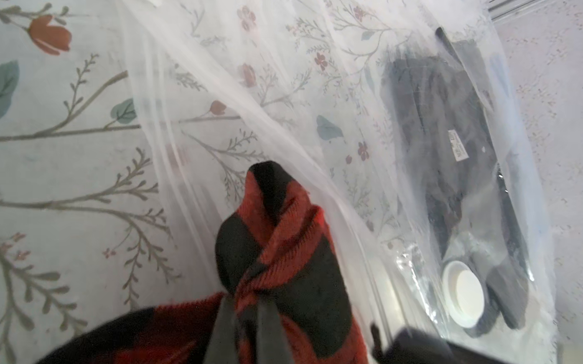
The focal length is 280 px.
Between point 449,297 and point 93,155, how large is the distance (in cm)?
30.0

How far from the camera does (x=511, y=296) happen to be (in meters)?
0.376

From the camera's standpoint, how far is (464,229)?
1.047 feet

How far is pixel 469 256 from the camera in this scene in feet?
1.050

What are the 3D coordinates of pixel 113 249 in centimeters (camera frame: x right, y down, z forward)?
(-7.4, 2.6, 11.0)

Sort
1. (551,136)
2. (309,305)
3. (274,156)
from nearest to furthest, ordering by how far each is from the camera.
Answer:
(309,305) < (274,156) < (551,136)

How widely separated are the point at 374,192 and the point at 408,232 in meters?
0.051

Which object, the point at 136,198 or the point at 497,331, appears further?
the point at 497,331

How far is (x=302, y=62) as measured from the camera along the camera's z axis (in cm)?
19.4

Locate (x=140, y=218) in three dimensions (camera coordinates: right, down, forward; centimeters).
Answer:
(-6.7, 1.5, 11.7)

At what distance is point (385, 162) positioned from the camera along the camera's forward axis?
0.244 m

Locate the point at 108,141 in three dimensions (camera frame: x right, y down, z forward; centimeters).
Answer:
(-7.9, -1.6, 11.1)

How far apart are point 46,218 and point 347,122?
18.9cm

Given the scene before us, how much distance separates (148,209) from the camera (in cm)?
12.0

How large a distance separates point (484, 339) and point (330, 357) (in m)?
0.304

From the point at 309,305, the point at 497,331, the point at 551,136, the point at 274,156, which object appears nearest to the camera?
the point at 309,305

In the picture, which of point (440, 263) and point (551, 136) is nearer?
point (440, 263)

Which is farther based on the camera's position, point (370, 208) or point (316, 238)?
point (370, 208)

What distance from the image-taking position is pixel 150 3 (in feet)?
0.416

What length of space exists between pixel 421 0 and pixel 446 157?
176 millimetres

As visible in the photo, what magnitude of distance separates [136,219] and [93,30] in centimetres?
8.2

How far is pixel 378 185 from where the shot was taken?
23.5cm

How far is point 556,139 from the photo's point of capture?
2.000 ft
